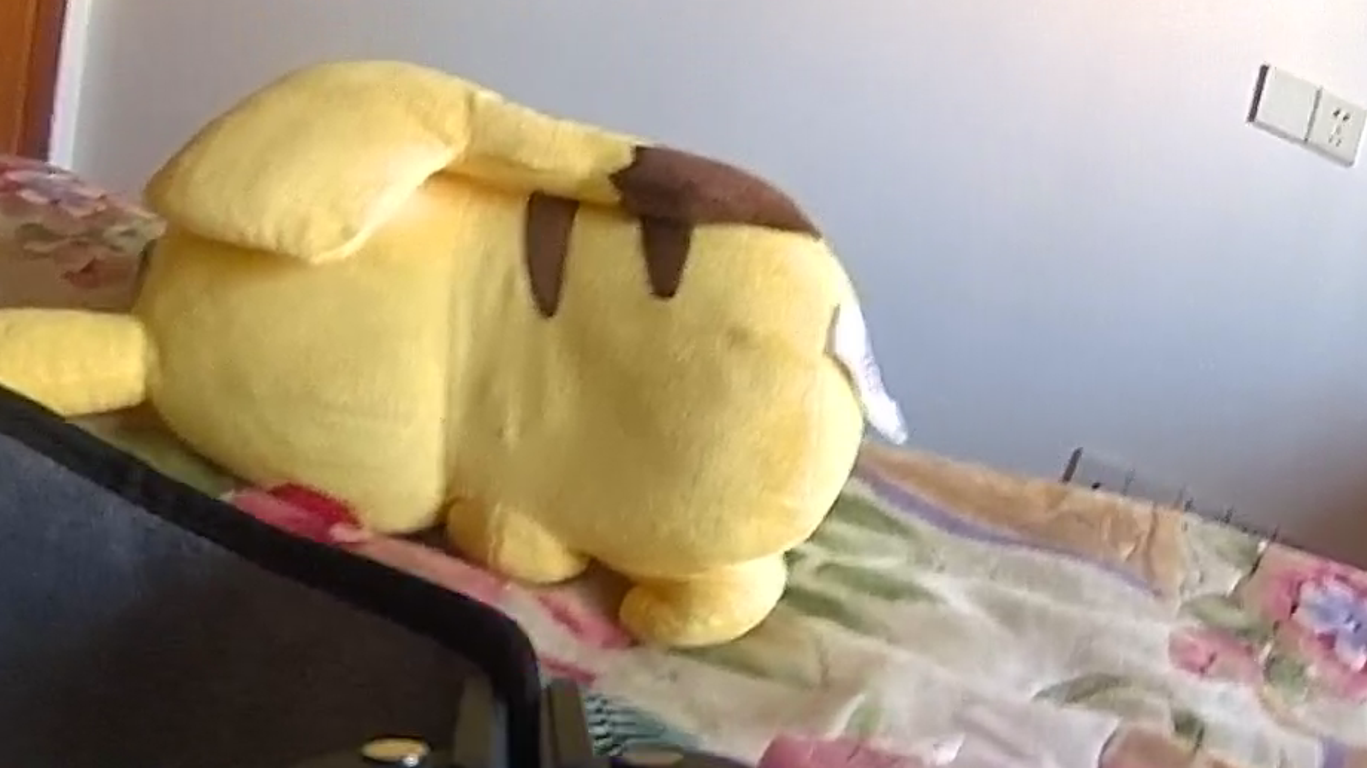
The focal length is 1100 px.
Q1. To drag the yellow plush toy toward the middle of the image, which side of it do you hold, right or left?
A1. right

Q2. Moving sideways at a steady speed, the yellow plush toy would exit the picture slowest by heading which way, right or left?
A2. right

